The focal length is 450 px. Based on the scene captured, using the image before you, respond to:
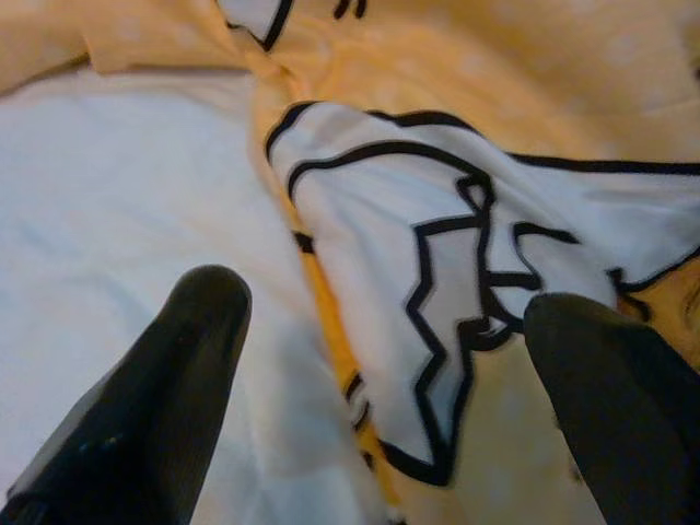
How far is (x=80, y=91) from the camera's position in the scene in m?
0.222

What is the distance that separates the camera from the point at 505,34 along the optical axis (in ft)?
0.590

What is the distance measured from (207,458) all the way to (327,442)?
0.241 ft

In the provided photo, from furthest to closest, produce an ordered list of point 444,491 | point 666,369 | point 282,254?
point 282,254 → point 444,491 → point 666,369

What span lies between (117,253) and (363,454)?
0.121 meters

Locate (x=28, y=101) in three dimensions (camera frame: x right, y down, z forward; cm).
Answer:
(-16.3, -8.1, 22.1)

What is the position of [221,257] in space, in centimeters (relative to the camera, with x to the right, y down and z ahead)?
(-5.1, -0.2, 17.2)

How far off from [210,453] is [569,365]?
70mm

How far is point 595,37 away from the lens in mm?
171

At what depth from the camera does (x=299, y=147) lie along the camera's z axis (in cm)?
17.6

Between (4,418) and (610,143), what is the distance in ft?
0.811

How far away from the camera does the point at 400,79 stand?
0.610ft

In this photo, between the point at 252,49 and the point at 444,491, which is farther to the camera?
the point at 252,49

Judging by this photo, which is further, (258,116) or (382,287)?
(258,116)

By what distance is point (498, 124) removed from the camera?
0.588 feet

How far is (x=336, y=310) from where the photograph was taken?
15.4 centimetres

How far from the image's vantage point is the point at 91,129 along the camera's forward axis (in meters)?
0.209

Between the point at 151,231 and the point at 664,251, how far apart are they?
0.702 feet

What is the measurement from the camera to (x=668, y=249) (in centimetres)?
18.8

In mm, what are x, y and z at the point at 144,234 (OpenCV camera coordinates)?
(-84, -11, 178)

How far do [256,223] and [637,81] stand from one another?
161 mm

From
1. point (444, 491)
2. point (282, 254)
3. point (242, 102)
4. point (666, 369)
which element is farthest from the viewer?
point (242, 102)

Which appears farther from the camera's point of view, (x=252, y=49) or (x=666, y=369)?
(x=252, y=49)
